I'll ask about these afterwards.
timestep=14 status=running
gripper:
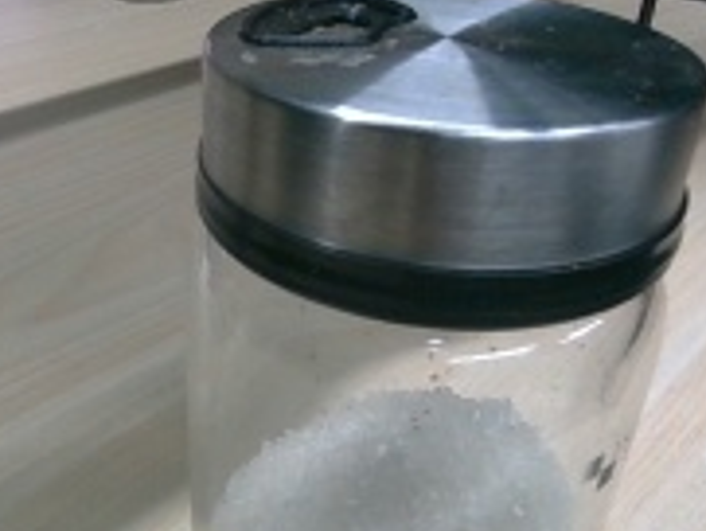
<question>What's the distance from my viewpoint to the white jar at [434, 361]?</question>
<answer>That's 9.1cm.</answer>
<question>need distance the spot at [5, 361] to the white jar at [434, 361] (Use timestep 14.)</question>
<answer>Around 16.5cm, point to point.</answer>
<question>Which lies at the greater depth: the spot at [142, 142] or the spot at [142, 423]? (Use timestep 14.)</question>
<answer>The spot at [142, 142], I'd say.</answer>
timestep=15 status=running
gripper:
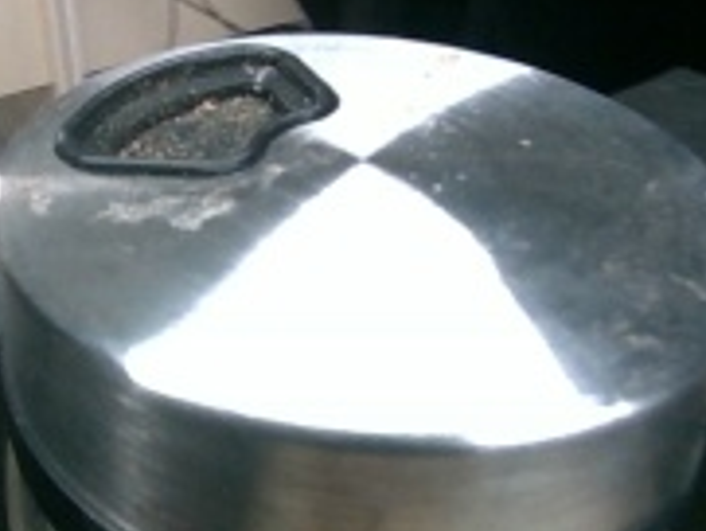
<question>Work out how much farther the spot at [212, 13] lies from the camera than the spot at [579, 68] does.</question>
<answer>41.5cm behind.</answer>
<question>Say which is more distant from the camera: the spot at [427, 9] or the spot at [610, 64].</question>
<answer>It's the spot at [427, 9].</answer>
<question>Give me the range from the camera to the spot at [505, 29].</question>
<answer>Somewhere near 140.5cm.</answer>
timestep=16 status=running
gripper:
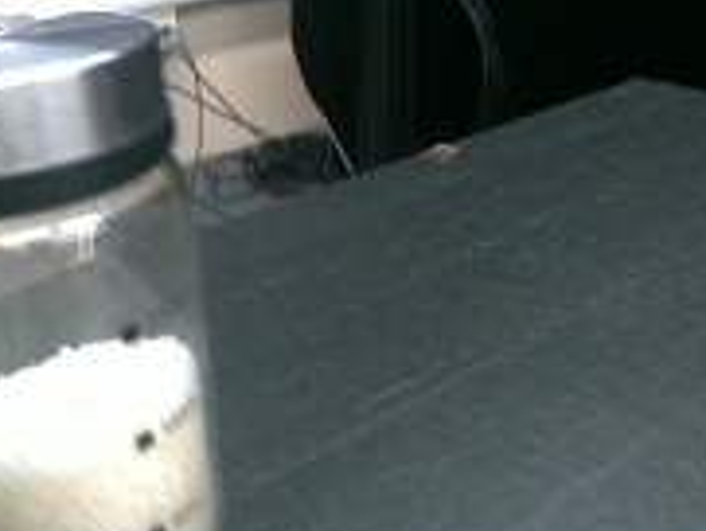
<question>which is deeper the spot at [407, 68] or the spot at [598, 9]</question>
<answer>The spot at [407, 68] is deeper.</answer>
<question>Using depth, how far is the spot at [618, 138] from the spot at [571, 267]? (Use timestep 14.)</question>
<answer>They're about 1.3cm apart.</answer>
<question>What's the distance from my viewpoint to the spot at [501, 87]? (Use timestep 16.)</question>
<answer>The depth is 147.1cm.</answer>
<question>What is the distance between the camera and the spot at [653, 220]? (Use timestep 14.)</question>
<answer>Around 9.1cm.</answer>
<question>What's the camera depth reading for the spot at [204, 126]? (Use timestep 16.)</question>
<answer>Roughly 179.5cm.</answer>
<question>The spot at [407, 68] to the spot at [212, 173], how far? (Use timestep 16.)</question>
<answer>Just about 52.9cm.</answer>
